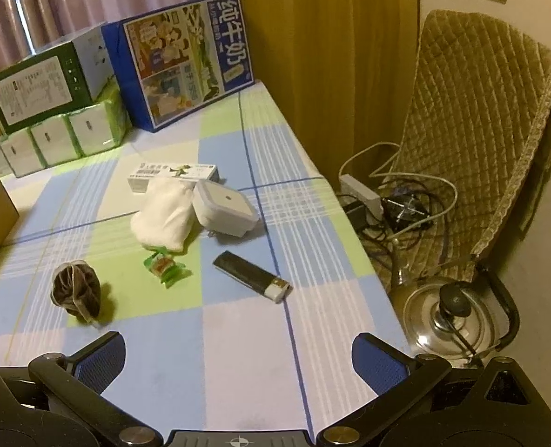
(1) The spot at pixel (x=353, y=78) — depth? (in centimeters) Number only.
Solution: 86.8
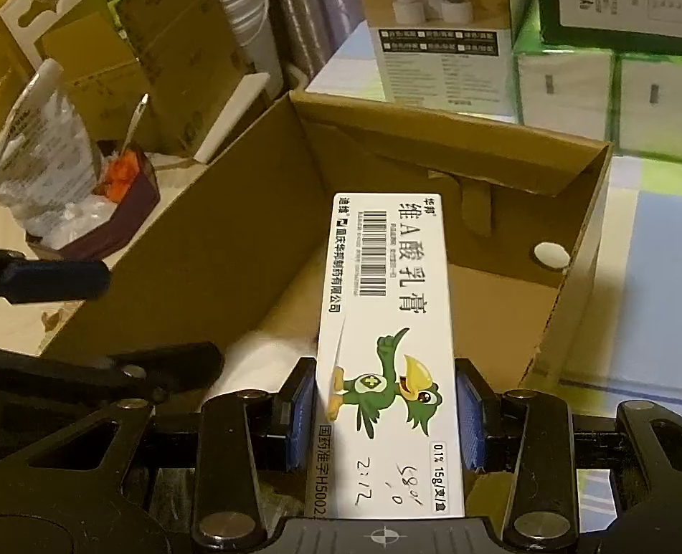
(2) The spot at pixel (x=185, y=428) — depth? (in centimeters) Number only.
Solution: 9.1
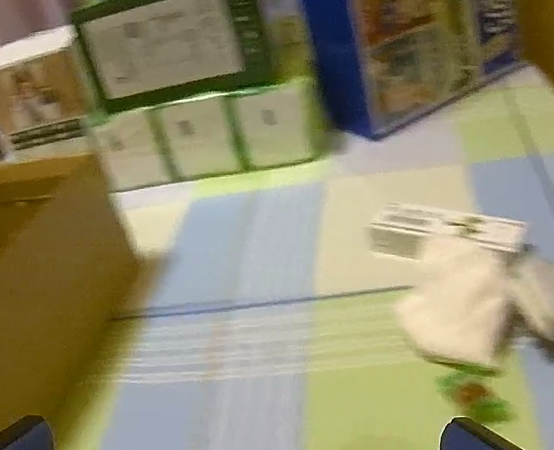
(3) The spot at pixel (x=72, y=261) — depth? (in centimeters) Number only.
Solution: 45.1
